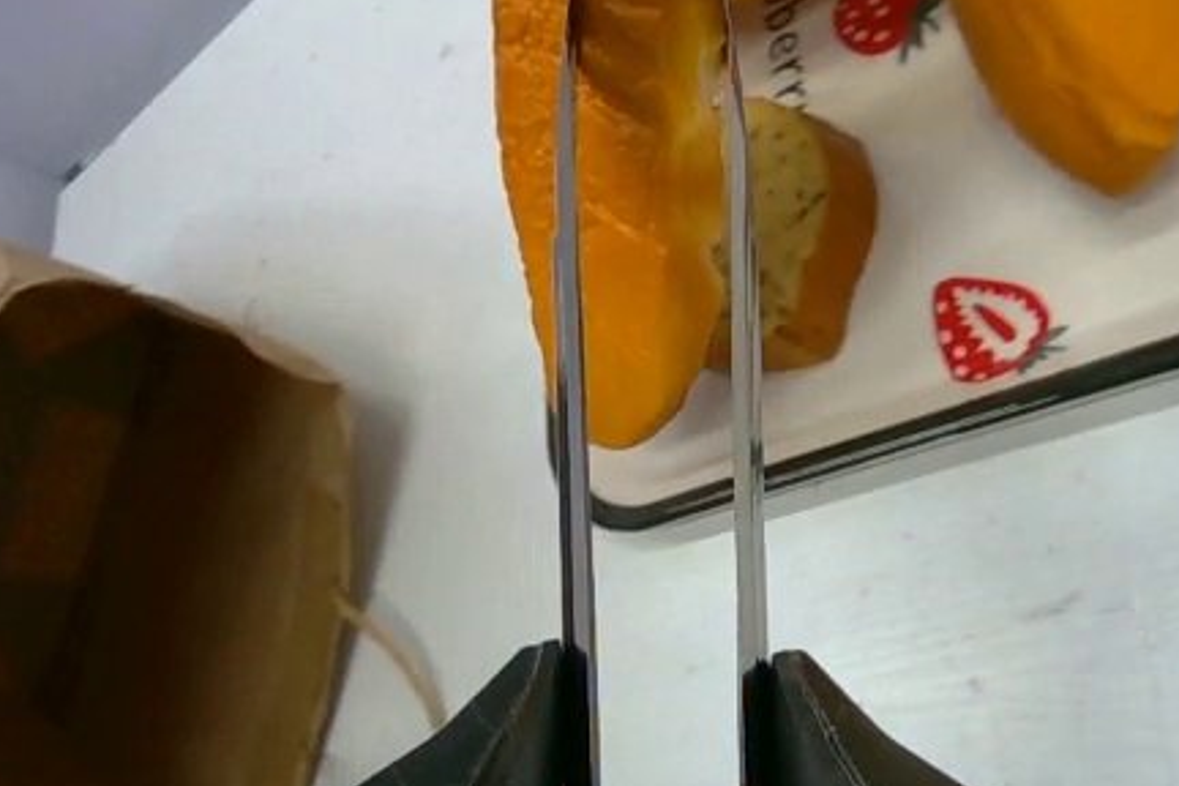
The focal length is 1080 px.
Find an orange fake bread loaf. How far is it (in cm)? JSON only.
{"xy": [814, 200], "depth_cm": 31.1}
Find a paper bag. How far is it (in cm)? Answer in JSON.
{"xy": [75, 528], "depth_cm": 58.2}
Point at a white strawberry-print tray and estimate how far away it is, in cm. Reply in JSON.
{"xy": [1022, 293], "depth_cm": 28.8}
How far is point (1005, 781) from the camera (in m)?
0.27
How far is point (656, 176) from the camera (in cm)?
17.0
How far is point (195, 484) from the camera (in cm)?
51.3
